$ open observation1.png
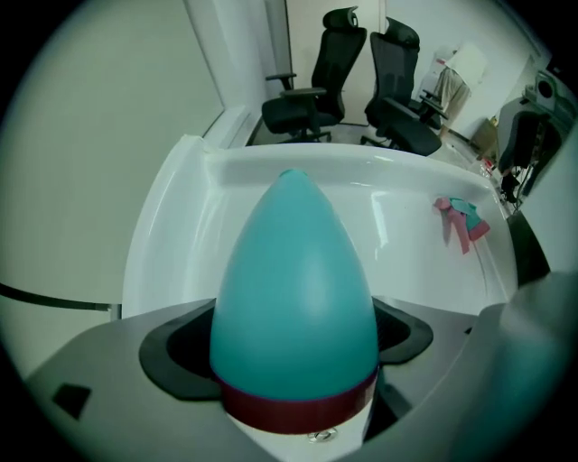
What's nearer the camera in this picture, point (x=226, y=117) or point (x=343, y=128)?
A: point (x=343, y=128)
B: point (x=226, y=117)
B: point (x=226, y=117)
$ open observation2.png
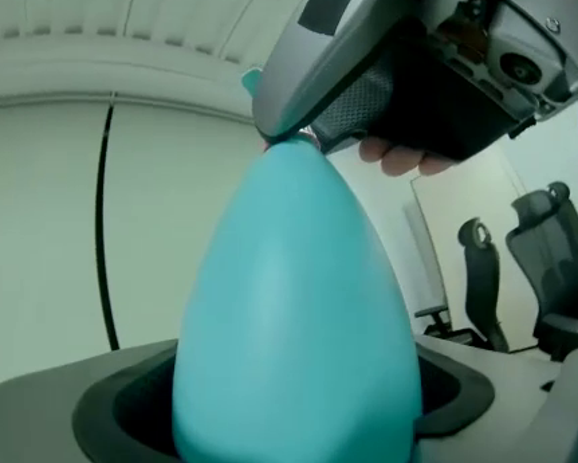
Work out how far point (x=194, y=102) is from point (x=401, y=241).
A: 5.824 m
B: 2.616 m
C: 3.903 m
B: 2.616 m
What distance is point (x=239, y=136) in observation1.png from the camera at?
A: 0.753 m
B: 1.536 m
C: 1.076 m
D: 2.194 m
C: 1.076 m
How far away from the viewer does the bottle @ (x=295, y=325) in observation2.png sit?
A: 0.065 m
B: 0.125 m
A: 0.065 m
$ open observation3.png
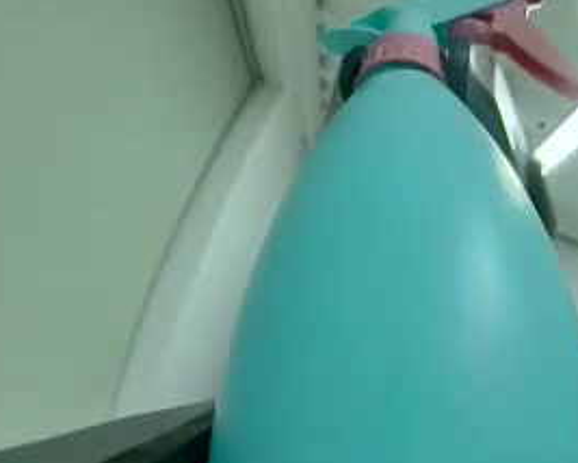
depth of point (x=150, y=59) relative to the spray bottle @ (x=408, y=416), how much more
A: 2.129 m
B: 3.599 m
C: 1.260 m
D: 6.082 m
C: 1.260 m
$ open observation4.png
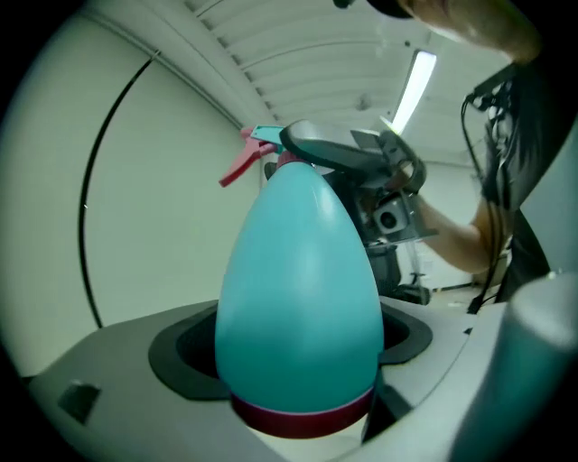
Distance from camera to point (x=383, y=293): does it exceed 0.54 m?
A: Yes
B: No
A: Yes
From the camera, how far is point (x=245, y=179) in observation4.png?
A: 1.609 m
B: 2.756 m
A: 1.609 m
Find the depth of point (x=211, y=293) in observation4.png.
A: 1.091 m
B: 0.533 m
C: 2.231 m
A: 1.091 m
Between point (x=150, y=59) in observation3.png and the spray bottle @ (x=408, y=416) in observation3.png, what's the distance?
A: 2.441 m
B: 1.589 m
B: 1.589 m
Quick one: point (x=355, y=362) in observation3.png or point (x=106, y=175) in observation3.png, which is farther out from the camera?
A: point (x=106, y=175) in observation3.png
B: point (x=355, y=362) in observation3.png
A: point (x=106, y=175) in observation3.png
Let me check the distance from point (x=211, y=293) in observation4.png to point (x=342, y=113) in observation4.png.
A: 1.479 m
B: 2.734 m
B: 2.734 m
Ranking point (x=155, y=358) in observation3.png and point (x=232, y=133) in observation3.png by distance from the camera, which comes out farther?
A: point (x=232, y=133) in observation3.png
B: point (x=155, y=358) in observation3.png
A: point (x=232, y=133) in observation3.png
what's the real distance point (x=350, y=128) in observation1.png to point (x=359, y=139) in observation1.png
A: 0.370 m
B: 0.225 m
B: 0.225 m
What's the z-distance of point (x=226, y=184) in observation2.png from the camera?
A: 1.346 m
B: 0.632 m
A: 1.346 m
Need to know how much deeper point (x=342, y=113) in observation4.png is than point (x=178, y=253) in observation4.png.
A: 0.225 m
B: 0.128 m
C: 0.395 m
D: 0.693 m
D: 0.693 m
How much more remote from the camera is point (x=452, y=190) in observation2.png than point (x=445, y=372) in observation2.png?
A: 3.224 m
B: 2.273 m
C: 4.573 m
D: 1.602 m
D: 1.602 m
